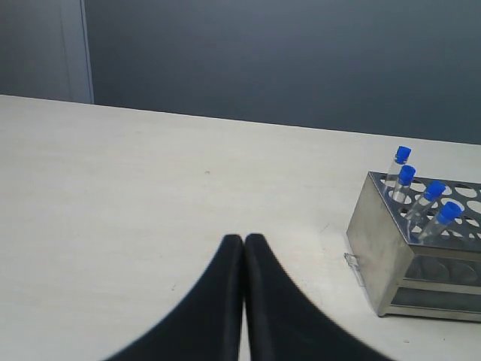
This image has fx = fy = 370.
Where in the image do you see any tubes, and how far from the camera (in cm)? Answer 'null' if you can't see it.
<434, 192>, 35.1 centimeters
